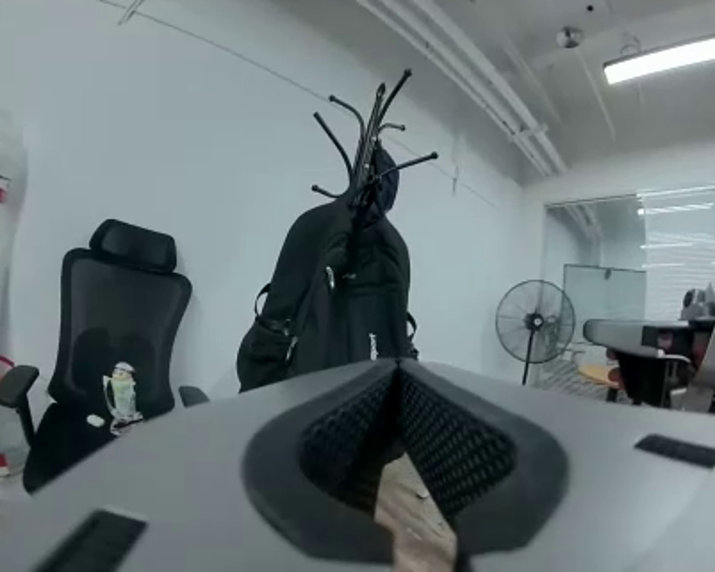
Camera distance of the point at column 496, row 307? Somewhere near 2584 mm.
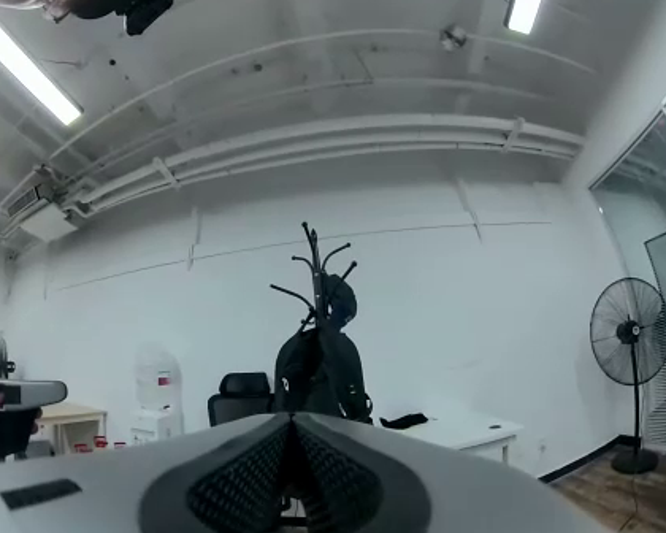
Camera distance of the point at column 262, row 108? Somewhere near 2286 mm.
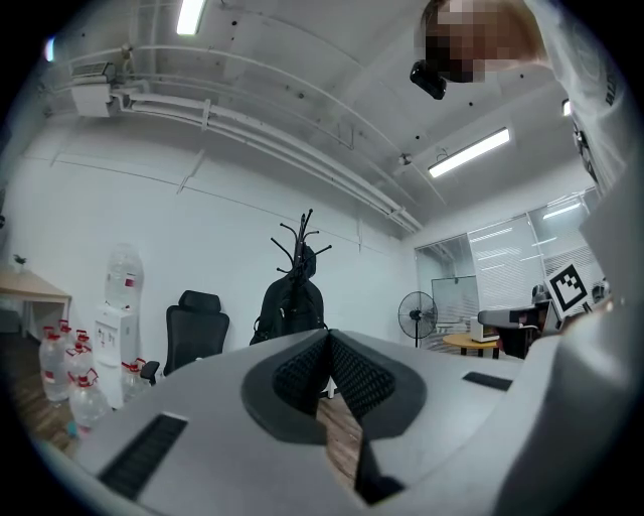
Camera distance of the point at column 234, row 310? Somewhere near 1236 mm.
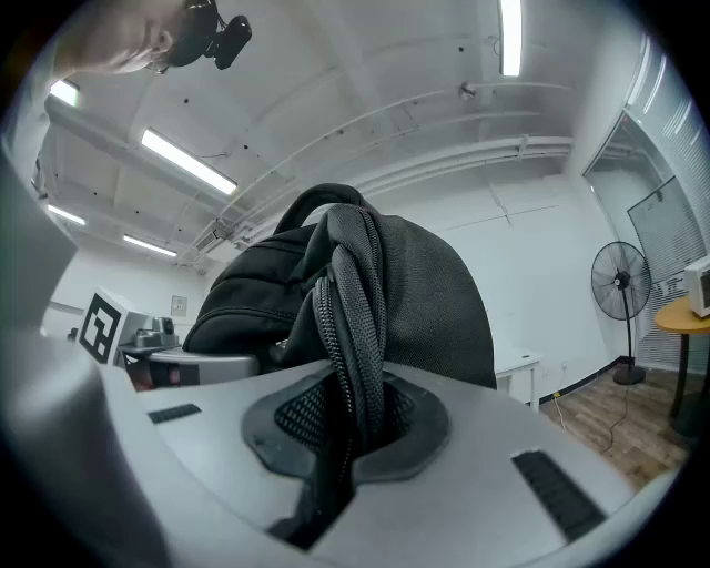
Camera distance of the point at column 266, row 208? Somewhere near 2589 mm.
